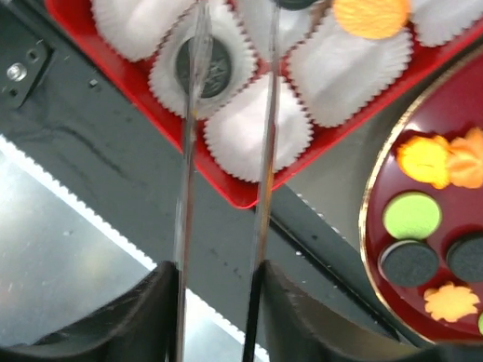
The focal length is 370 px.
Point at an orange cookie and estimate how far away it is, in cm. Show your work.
Position in the image: (372, 15)
Edge pixels: (334, 15), (408, 15)
Apparent size = 408 - 334 = 74 px
Actual size ≈ 4.6 cm
Depth = focal length × actual size / apparent size = 370 × 4.6 / 74 = 23.0 cm
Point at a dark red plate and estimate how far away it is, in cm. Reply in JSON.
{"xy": [480, 93], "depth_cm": 26.5}
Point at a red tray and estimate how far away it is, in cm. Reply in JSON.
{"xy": [69, 7], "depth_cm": 24.7}
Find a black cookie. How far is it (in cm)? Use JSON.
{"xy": [478, 256], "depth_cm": 30.6}
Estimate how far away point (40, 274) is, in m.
0.415
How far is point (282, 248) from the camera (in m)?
0.354
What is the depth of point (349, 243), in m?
0.341
